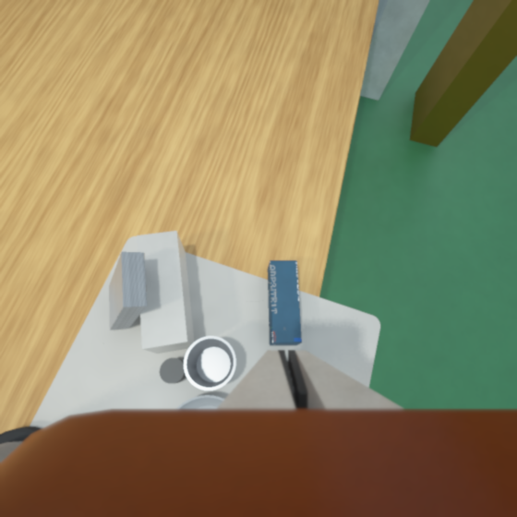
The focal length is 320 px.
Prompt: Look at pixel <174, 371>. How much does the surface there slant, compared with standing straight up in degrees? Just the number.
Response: 90

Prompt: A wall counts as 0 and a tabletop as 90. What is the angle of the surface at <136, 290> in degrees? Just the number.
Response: 65

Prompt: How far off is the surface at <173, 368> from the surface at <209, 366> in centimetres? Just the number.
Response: 4.7

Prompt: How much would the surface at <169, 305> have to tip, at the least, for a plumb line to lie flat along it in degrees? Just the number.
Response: 90

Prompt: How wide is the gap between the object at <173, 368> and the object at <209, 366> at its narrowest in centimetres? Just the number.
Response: 0.7

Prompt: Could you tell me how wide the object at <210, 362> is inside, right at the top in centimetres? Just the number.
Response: 5.3

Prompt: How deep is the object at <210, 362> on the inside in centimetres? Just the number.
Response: 5.8

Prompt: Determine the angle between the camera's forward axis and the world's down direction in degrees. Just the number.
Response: 21

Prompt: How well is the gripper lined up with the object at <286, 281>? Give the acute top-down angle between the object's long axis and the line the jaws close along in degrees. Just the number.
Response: 89

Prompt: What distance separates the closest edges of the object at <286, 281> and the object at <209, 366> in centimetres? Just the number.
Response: 5.0

